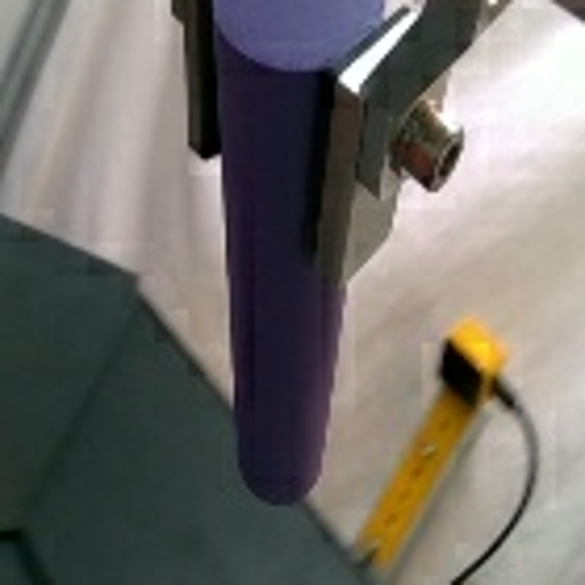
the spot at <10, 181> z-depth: 1.004 meters.
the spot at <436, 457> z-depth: 0.576 meters.
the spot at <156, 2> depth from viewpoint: 0.906 meters.
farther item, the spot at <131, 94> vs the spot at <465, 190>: The spot at <131, 94>.
